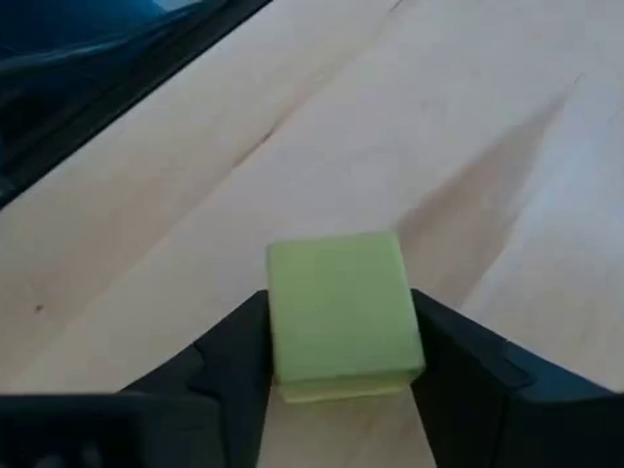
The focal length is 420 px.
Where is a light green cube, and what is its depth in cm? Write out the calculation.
Pixel: (343, 323)
Edge pixels: (272, 323), (413, 309)
Size in the image = √((413 - 272)² + (323 - 309)²) = 142 px
Real size ≈ 3.0 cm
Depth = focal length · real size / size in the image = 420 · 3.0 / 142 = 8.9 cm
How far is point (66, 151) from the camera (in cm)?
14.8
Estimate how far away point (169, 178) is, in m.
0.142
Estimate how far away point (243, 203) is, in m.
0.136
